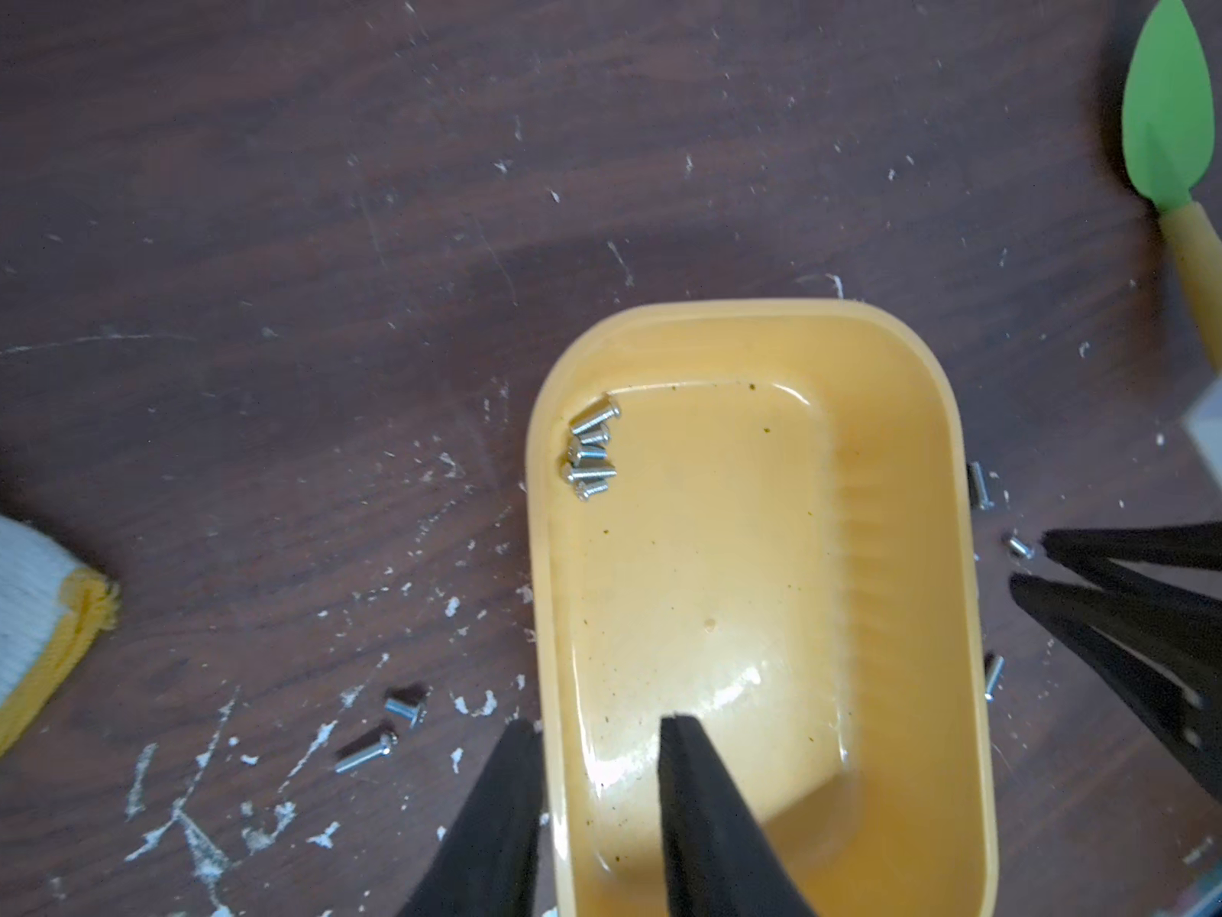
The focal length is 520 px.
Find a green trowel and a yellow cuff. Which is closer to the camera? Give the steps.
Green trowel: at (1165, 93), depth ~ 29.8 cm
Yellow cuff: at (86, 594), depth ~ 18.3 cm
Depths: 18.3 < 29.8
Closer: yellow cuff
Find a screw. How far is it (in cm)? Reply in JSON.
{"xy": [382, 746], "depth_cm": 20.7}
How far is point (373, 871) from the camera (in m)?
0.210
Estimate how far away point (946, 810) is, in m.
0.208
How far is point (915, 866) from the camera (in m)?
0.217
